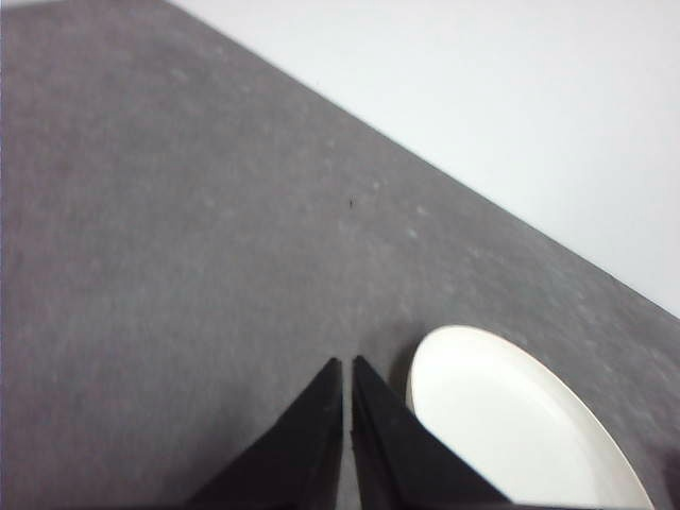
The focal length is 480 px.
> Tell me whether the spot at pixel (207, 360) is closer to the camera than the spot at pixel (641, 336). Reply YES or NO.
YES
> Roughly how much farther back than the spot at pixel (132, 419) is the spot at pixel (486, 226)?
46.3 centimeters
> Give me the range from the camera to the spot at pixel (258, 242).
35.1 centimeters
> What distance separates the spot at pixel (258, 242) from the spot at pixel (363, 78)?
42.5 centimeters
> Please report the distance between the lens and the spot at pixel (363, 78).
68.8 centimeters
